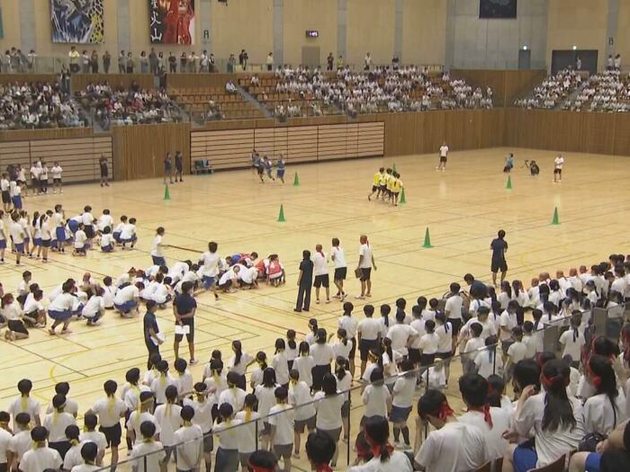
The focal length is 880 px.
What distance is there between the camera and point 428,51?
66903mm

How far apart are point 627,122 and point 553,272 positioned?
37.5 metres

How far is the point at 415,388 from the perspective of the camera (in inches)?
421

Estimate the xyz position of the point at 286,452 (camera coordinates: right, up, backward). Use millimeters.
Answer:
(-321, -2453, -9978)

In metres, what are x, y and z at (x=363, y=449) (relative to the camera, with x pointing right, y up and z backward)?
(0.41, -1.83, -7.56)

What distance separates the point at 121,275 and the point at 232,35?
116ft

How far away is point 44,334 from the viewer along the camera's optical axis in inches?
738

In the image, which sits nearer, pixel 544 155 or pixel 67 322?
pixel 67 322

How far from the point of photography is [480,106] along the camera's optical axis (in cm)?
6317

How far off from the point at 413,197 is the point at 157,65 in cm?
1802

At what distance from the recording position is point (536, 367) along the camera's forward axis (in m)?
8.16

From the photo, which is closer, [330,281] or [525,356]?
[525,356]

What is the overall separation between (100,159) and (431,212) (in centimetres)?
1712

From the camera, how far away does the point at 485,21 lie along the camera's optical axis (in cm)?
6713

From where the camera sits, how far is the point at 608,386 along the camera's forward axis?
24.3ft

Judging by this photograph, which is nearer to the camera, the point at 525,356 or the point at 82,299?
the point at 525,356

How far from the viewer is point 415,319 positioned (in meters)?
15.2

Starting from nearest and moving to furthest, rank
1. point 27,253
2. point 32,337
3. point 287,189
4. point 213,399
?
point 213,399 < point 32,337 < point 27,253 < point 287,189

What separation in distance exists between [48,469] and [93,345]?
334 inches

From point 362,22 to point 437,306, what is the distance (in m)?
48.4

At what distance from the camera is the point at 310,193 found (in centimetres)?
3978

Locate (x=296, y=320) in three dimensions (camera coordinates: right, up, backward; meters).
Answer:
(-0.42, -1.91, -19.88)

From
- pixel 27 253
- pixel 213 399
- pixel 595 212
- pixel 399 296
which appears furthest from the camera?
pixel 595 212
